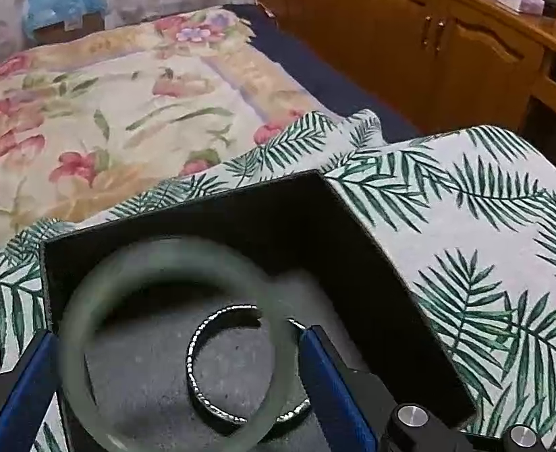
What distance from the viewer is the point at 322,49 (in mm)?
1738

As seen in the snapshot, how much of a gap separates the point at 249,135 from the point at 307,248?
603mm

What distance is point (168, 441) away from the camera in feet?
0.490

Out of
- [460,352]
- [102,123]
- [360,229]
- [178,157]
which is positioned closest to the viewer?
[360,229]

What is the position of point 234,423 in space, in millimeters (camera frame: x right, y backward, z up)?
(-14, -152, -78)

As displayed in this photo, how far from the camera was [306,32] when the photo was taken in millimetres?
1770

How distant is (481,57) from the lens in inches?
42.80

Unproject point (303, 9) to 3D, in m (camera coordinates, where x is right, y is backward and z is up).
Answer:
(0.158, -1.707, 0.972)

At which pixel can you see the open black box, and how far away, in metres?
[378,258], 0.163 metres

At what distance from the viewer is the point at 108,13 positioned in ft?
5.284

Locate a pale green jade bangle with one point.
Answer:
(84, 363)

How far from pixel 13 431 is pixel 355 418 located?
0.073 metres

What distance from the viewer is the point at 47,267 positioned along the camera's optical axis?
0.460 feet

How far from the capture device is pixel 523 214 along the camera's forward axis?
27.8 centimetres

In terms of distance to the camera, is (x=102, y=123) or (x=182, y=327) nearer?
(x=182, y=327)

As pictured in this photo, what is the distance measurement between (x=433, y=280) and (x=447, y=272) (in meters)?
0.013

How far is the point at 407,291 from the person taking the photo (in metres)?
0.150

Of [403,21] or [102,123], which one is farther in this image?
[403,21]

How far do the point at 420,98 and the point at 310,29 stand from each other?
2.185 feet

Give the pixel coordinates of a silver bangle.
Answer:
(193, 386)
